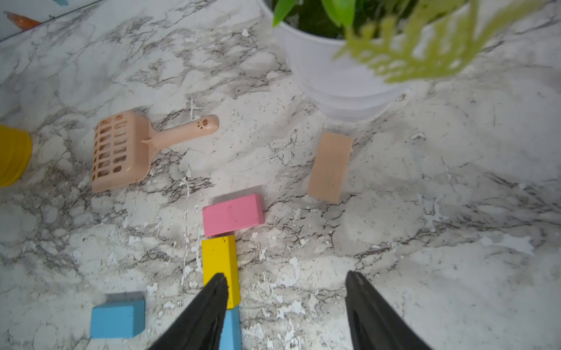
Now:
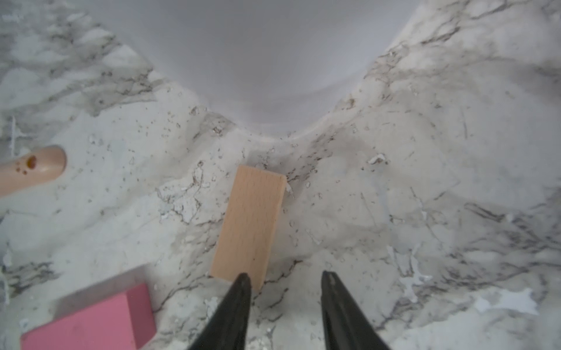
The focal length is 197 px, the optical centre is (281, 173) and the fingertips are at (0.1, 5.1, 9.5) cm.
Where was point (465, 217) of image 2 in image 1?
[483, 181]
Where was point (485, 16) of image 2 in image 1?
[530, 31]
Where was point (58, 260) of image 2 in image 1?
[214, 177]
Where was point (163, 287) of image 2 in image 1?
[269, 199]
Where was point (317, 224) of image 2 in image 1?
[368, 174]
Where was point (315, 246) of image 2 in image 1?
[365, 188]
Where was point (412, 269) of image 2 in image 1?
[434, 210]
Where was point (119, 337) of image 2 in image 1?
[251, 215]
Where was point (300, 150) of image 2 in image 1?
[362, 127]
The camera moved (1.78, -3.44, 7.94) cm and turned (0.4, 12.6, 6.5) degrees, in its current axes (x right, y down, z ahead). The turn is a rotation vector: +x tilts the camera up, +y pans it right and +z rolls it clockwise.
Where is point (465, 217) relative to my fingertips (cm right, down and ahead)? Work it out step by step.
Same point in image 1: (483, 181)
Lens distortion: small
Corrected for the turn = (483, 181) rotated by (-0.4, -12.6, -6.5) degrees = (409, 164)
Disparity in x = 409 - 465 = -56 px
Pixels from centre = 409 - 281 = 128 px
Depth = (focal length * move right - pixels from centre * move ahead) / disparity = (197 * 1.78 - 128 * 7.94) / (-56) = (350.66 - 1016.32) / (-56) = -665.66 / (-56) = 11.9 cm
Right of the camera: about 11.1 cm
Down from the camera: about 2.5 cm
Offset = (right, down, depth) - fingertips = (11.1, 2.5, 11.9) - (0.1, 5.1, 9.5) = (11.0, -2.6, 2.4) cm
Between the fingers? no
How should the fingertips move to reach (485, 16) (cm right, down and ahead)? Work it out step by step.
Same point in image 1: (530, 31)
Lens distortion: small
Corrected for the turn = (530, 31) rotated by (-0.4, -12.6, -6.5) degrees = (427, 41)
Disparity in x = 427 - 485 = -58 px
Pixels from centre = 427 - 281 = 146 px
Depth = (focal length * move right - pixels from centre * move ahead) / disparity = (197 * 1.78 - 146 * 7.94) / (-58) = (350.66 - 1159.24) / (-58) = -808.58 / (-58) = 13.9 cm
Right of the camera: about 14.5 cm
Down from the camera: about -10.4 cm
Offset = (right, down, depth) - fingertips = (14.5, -10.4, 13.9) - (0.1, 5.1, 9.5) = (14.4, -15.5, 4.4) cm
Between the fingers? no
